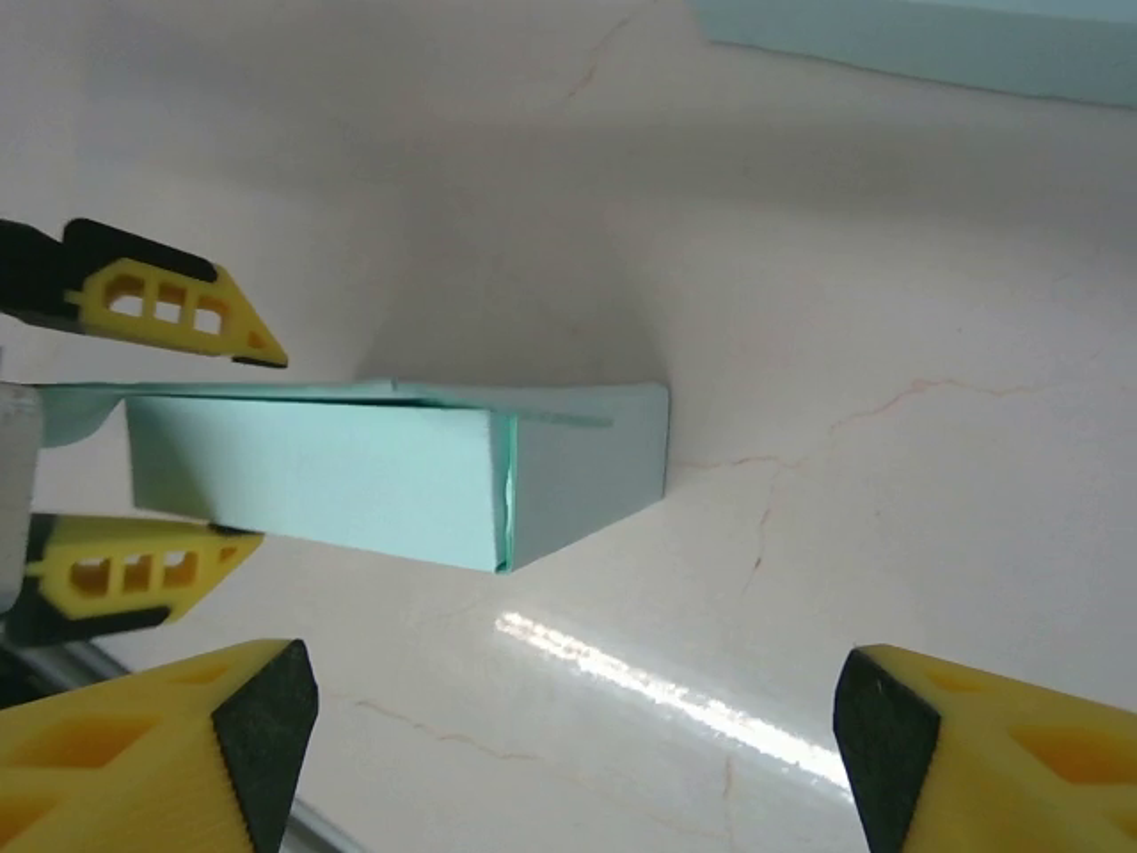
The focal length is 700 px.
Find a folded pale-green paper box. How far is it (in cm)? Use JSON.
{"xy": [407, 480], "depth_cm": 17.1}
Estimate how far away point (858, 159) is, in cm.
21.9
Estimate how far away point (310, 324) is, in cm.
33.3
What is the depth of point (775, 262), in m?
0.231
